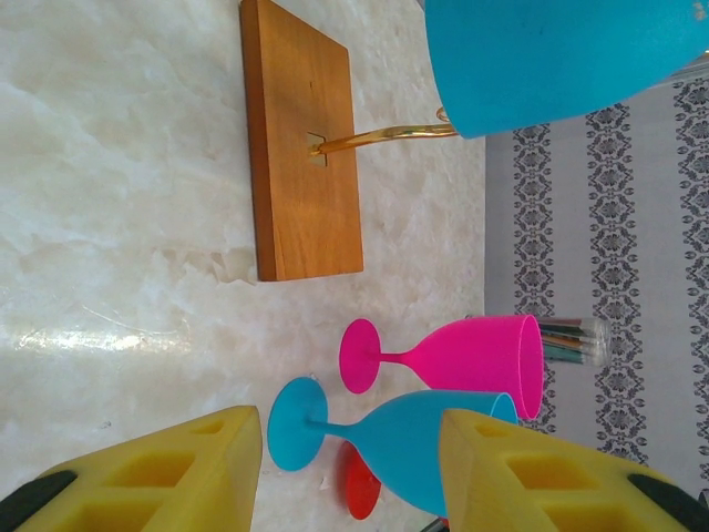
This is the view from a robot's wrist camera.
I want the depth gap: how far behind point (x=485, y=74) is point (x=274, y=72)?
Options: 32.5 cm | 8.1 cm | 65.2 cm | 16.2 cm
16.2 cm
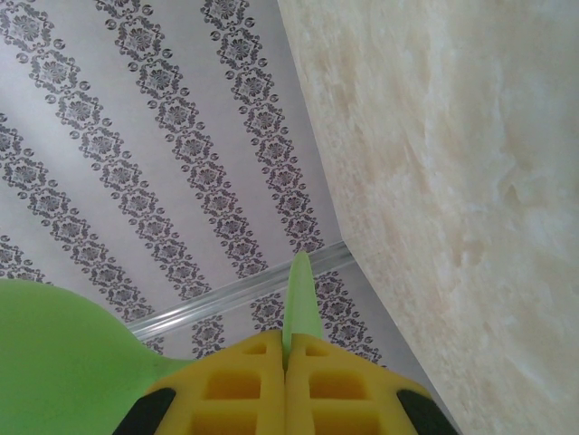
I want the depth gap: how far behind point (x=426, y=362) is point (x=258, y=187)?
Options: 6.7 cm | 23.1 cm | 12.5 cm
23.1 cm
